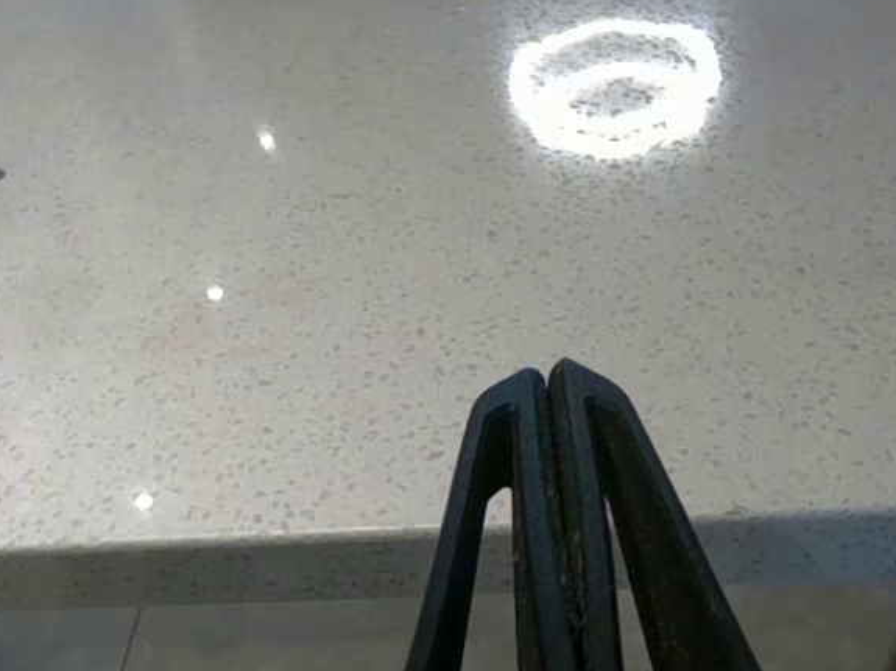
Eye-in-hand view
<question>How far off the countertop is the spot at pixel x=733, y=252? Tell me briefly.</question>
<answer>Its height is 0 millimetres.</answer>
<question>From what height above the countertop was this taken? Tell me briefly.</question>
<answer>It's 246 millimetres up.</answer>
